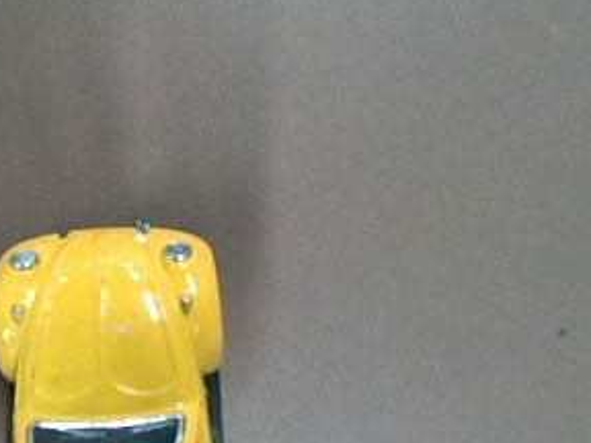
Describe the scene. A glossy yellow toy car, shaped like a classic Beetle, is seen from above at the lower left, partly cut off by the edge of the photo. The rest of the view is a plain, mostly empty grey-brown surface with a small dark speck on the right.
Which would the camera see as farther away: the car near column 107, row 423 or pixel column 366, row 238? Pixel column 366, row 238
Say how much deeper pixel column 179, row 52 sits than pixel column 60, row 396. About 2.9 cm
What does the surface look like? It is a plain, flat, grey-brown surface.
